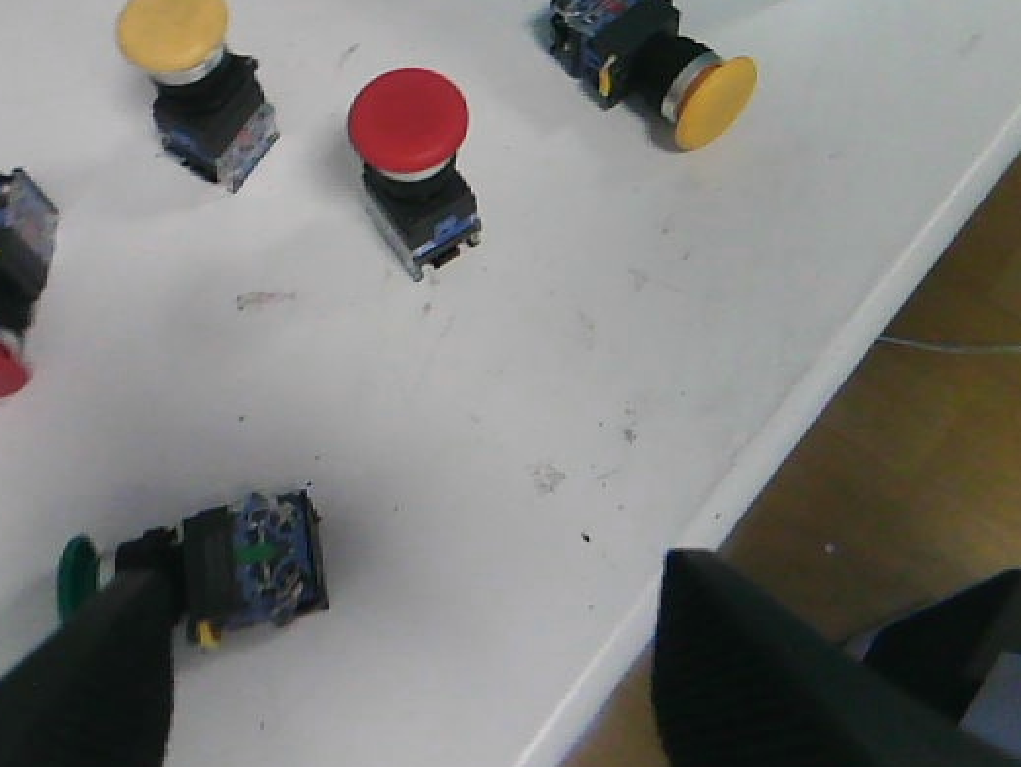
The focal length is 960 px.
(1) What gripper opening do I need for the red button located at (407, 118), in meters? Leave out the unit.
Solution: 0.037
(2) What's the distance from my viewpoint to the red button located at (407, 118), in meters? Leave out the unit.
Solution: 0.295
